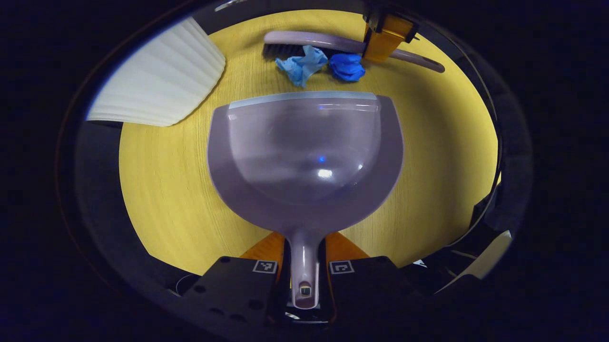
[request] What is the depth value of the lilac dustpan in cm? Write "can't see it" for anything that's not in the picture.
[reply] 15.8 cm
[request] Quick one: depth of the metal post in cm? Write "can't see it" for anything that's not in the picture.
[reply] can't see it
[request] Give me the depth of pixel 407,118. Report lengths in cm.
[reply] 16.4 cm
[request] I'm wondering how far pixel 305,219 is from pixel 266,125. Report lengths in cm.
[reply] 11.7 cm
